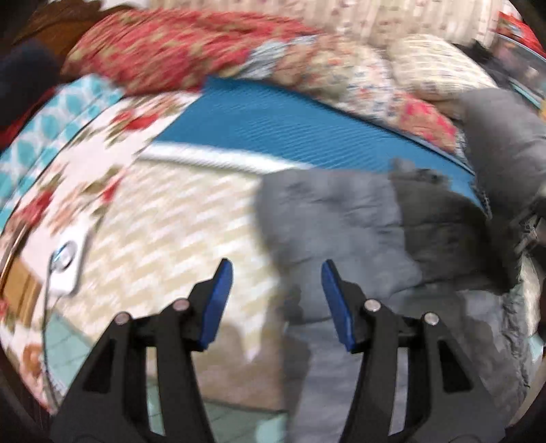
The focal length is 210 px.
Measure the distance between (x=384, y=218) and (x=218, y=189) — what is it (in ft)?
0.679

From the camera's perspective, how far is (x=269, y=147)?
0.350 meters

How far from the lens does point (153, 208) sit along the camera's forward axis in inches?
9.11

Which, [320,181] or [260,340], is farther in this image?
[320,181]

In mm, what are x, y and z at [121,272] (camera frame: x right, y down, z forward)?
(-164, 60, 173)

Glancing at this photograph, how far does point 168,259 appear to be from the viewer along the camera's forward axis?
0.636 ft

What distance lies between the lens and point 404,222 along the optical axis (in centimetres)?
21.8

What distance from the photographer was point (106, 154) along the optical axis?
11.52 inches

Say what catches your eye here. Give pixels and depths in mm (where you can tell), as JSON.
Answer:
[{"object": "large grey garment", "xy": [334, 218]}, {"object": "cable", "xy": [44, 318]}, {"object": "red floral quilt", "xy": [171, 44]}, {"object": "blue mat", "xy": [273, 126], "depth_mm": 398}, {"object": "beige patterned bedsheet", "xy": [164, 218], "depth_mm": 224}]

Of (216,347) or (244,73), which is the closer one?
(216,347)

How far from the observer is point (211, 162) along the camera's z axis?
30.4 cm

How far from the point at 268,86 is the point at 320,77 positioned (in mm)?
141

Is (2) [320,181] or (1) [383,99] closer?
(2) [320,181]

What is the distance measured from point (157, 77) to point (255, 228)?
0.531 metres

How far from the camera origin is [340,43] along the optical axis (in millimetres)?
638

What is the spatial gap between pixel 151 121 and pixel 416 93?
793mm

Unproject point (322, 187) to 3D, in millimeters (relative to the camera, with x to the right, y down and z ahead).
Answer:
(51, -31, 226)

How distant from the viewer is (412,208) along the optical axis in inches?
8.50
